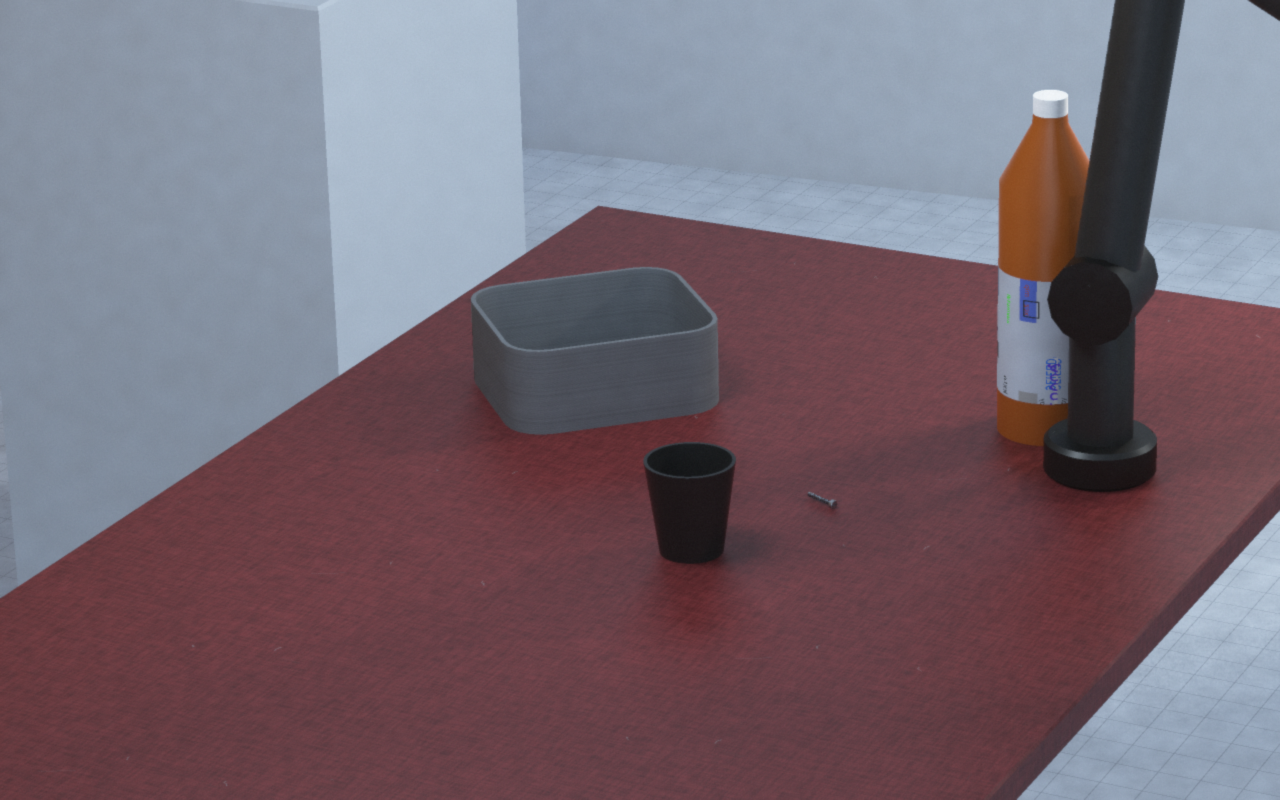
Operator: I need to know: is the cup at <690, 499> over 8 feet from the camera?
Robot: yes
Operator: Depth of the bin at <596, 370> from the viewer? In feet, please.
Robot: about 12.2 feet
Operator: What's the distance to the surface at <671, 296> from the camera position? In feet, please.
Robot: about 12.8 feet
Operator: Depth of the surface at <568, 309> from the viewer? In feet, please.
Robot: about 12.8 feet
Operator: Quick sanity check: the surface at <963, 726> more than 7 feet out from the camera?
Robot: yes
